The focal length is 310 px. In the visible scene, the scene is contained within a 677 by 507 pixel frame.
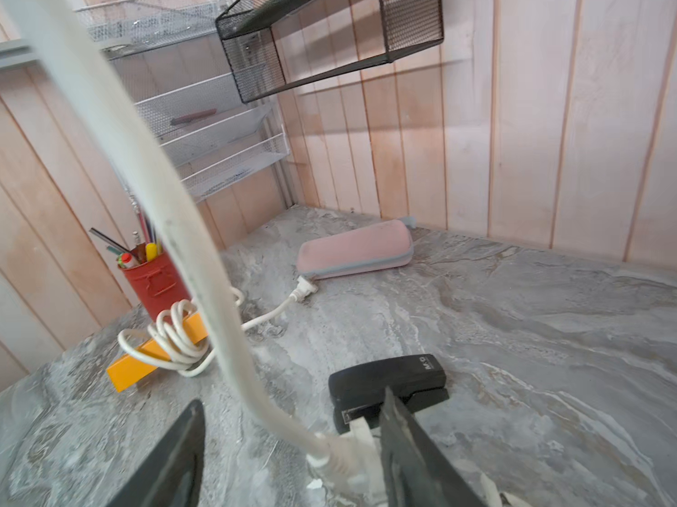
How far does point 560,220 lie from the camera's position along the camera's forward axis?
0.442m

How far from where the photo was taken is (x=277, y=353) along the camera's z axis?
0.380 metres

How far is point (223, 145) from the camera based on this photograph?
2.030 ft

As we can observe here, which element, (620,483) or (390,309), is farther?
(390,309)

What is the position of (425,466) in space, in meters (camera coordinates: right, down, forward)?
(0.018, 0.043, 0.071)

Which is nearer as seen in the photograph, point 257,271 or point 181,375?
point 181,375

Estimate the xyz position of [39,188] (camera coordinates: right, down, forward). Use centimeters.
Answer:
(-52.8, -10.7, 46.4)

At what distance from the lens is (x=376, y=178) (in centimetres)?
61.2

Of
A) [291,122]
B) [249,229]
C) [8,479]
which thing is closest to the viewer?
[8,479]

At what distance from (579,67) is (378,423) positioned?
1.311 ft

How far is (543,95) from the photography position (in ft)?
1.281

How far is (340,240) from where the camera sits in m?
0.487

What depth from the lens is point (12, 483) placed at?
302 mm

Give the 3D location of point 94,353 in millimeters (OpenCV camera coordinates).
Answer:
(-402, 154, 456)

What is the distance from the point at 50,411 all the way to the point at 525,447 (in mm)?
551

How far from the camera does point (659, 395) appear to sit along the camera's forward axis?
27.0 cm

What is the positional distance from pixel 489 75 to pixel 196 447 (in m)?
0.480

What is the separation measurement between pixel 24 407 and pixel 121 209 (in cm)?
34.0

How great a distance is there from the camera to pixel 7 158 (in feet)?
1.409

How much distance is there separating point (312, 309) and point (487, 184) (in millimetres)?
306

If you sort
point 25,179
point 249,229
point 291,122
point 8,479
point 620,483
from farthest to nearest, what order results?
point 249,229 → point 291,122 → point 25,179 → point 8,479 → point 620,483

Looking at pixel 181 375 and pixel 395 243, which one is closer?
pixel 181 375

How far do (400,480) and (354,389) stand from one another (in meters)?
0.192
